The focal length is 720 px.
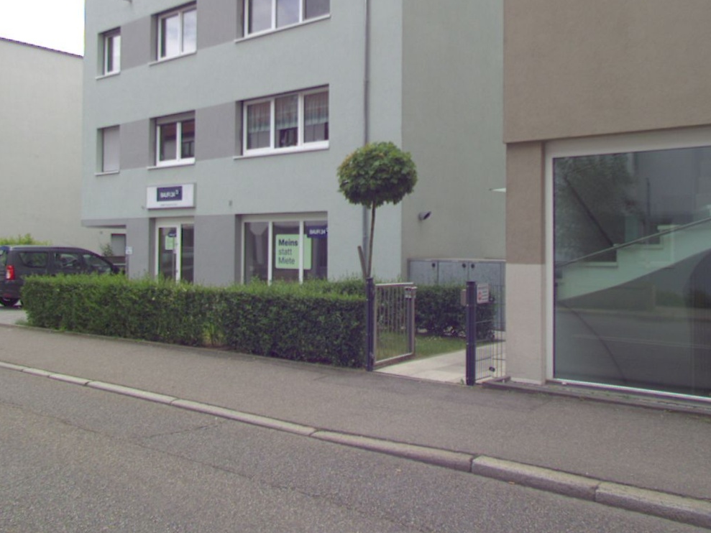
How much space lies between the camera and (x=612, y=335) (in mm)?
8883

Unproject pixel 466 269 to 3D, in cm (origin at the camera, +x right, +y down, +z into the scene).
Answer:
(202, 4, 1335)

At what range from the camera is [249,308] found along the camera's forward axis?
31.8 feet

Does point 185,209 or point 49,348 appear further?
point 185,209

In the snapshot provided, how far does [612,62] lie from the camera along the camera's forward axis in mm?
7137

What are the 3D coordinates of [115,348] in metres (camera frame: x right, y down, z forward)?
(-3.67, 1.22, 10.82)

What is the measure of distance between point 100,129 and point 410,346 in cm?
1337

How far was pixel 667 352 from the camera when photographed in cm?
882

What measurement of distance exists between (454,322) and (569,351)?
358cm

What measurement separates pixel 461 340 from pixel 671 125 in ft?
17.3

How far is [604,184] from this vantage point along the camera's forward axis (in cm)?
914

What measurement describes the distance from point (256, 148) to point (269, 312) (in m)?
10.1

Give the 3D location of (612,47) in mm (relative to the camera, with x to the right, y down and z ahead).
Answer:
(2526, -2105, 7147)

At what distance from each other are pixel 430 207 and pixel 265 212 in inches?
153

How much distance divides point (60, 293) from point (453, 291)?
7.05 meters

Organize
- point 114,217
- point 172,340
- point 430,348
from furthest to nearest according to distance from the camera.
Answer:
point 114,217, point 172,340, point 430,348

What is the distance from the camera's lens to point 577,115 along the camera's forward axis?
736 cm

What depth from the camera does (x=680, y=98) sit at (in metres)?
6.79

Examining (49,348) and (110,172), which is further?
(110,172)

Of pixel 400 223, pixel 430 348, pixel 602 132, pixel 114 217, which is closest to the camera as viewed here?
pixel 602 132

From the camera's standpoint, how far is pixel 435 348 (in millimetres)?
10513

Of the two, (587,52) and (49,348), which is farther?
(49,348)

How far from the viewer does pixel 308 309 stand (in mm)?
9127
